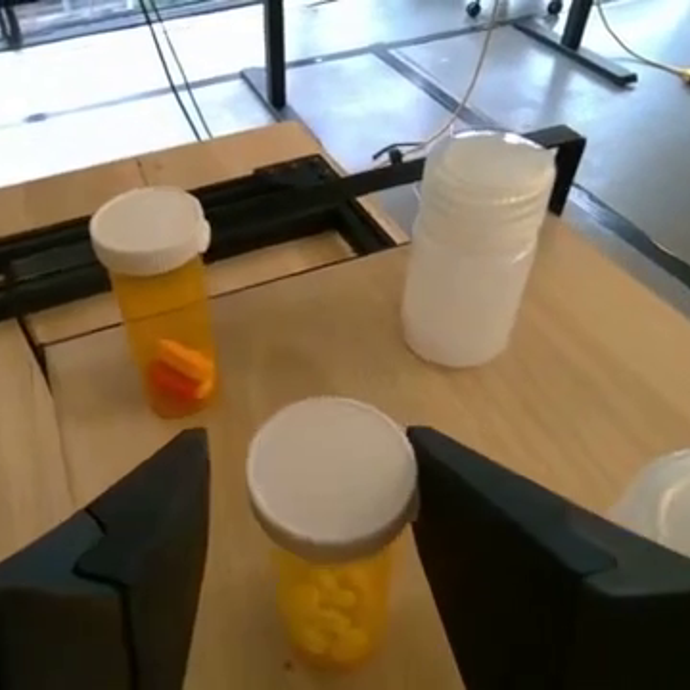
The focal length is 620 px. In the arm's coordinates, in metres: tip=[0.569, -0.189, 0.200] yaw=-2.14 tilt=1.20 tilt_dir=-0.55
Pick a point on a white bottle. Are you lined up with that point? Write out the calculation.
White bottle: at (472, 244)
Going straight down, the gripper lands at: (317, 450)
Gap right in the image ≈ 0.045 m
Gap up in the image ≈ 0.068 m
Image right, in the arm's axes = (cos(yaw), sin(yaw)) = (cos(-2.14), sin(-2.14)) = (-0.539, -0.842)
Image up, in the arm's axes = (-sin(yaw), cos(yaw)) = (0.842, -0.539)
Move = gap right × image right + gap up × image up = 0.045 × (-0.539, -0.842) + 0.068 × (0.842, -0.539) = (0.033, -0.075) m
Goal = tip + move = (0.569, -0.189) + (0.033, -0.075) = (0.602, -0.264) m
Distance to move = √(0.033² + (-0.075)²) = 0.082 m
Lined up (within 0.02 m)? 0.082 ≥ 0.02, so no
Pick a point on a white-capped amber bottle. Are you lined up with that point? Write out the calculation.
White-capped amber bottle: at (332, 528)
Going straight down, the gripper lands at: (317, 450)
Gap right in the image ≈ 0.000 m
Gap up in the image ≈ -0.021 m
Image right, in the arm's axes = (cos(yaw), sin(yaw)) = (cos(-2.14), sin(-2.14)) = (-0.539, -0.842)
Image up, in the arm's axes = (-sin(yaw), cos(yaw)) = (0.842, -0.539)
Move = gap right × image right + gap up × image up = 0.000 × (-0.539, -0.842) + (-0.021) × (0.842, -0.539) = (-0.018, 0.011) m
Goal = tip + move = (0.569, -0.189) + (-0.018, 0.011) = (0.551, -0.178) m
Distance to move = √((-0.018)² + 0.011²) = 0.021 m
Lined up (within 0.02 m)? 0.021 ≥ 0.02, so no
